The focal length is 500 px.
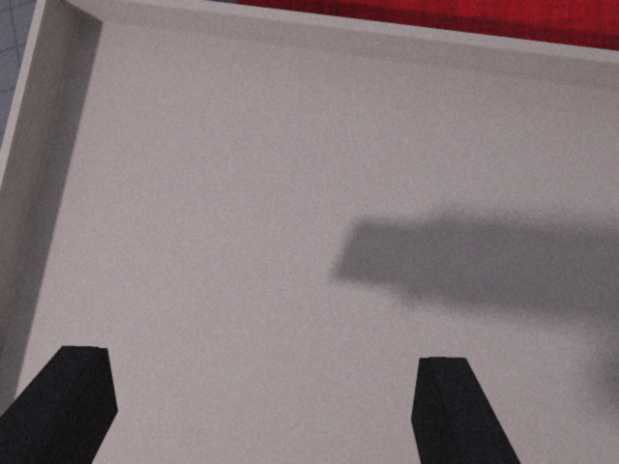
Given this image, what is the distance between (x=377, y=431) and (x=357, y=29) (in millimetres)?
137

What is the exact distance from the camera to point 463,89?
0.18 metres

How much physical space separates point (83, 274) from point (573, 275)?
180 mm

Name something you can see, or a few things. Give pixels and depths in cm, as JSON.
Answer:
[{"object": "tray", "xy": [310, 229], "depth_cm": 18.4}]

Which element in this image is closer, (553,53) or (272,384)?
(553,53)

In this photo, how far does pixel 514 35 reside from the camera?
181 mm

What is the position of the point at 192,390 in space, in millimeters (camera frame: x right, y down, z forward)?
(-43, 59, 186)

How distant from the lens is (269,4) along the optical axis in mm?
197

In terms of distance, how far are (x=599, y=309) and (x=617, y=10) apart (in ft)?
0.35

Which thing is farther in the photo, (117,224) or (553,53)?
(117,224)

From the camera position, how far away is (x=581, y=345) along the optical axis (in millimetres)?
166

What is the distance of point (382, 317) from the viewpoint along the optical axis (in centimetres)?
17.7

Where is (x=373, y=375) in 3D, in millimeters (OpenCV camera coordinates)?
(23, 50, 176)

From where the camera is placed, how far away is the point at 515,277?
0.17 m

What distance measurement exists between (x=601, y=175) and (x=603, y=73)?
3.3 cm

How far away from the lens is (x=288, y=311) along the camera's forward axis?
183mm

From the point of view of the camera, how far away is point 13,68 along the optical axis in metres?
0.21
